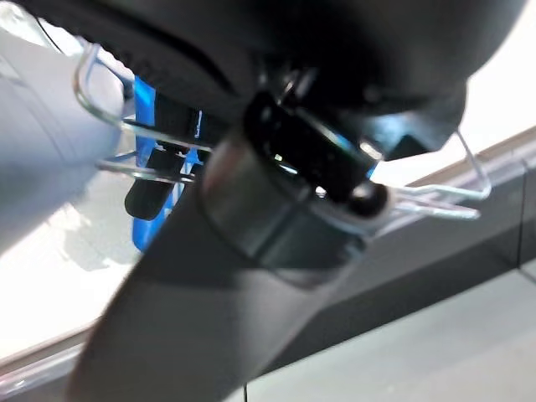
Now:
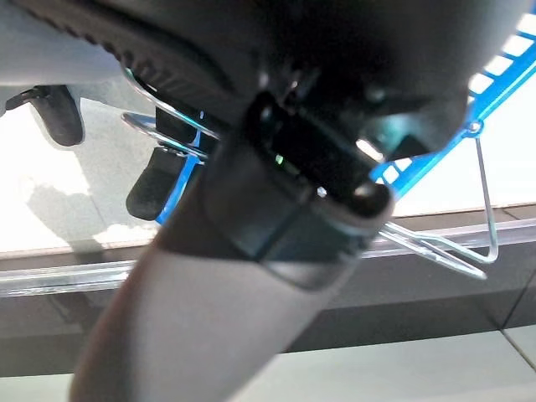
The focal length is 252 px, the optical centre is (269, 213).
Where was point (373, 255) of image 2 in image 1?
hidden
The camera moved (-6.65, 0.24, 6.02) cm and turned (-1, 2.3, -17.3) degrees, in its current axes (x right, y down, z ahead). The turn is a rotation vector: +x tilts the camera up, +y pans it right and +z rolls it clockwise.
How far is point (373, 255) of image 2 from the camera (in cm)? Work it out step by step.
Match in image 1: hidden, so can't triangulate
Estimated depth ≈ 45.5 cm
